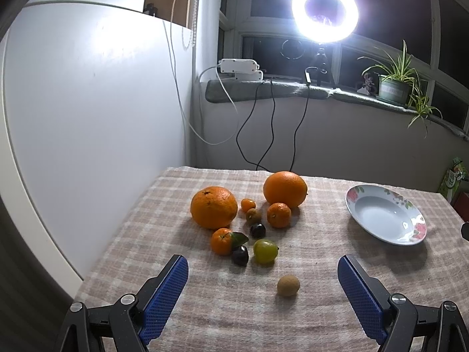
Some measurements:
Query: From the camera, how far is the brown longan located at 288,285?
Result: 22 centimetres.
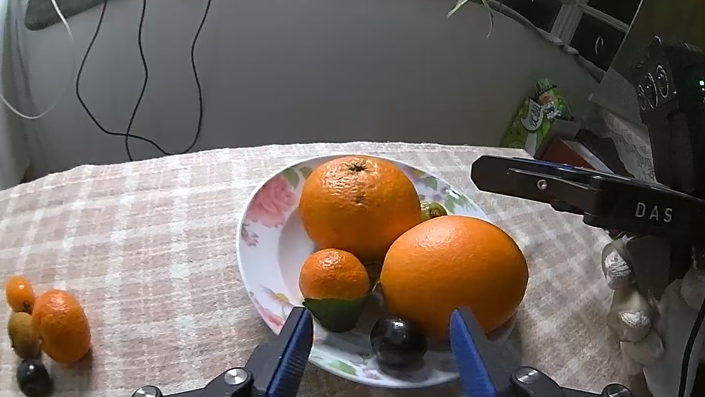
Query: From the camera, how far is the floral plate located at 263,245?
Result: 17 centimetres.
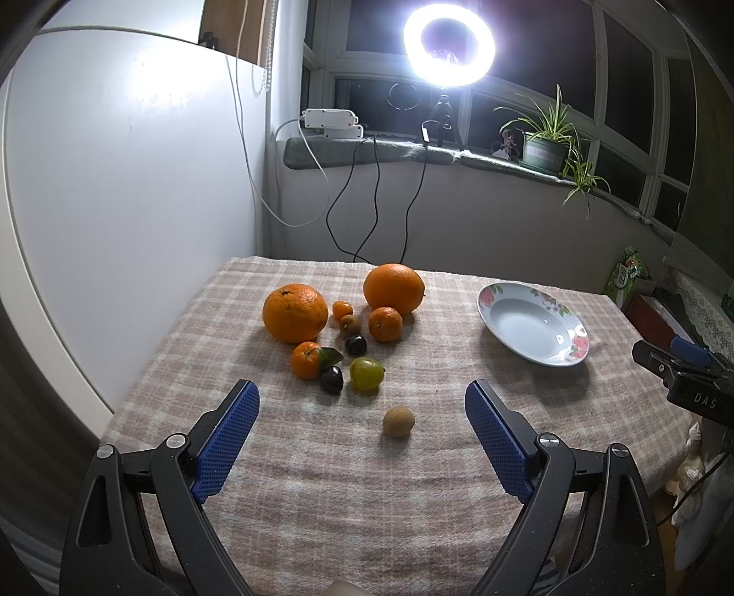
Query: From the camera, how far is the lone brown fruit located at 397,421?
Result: 22 centimetres.
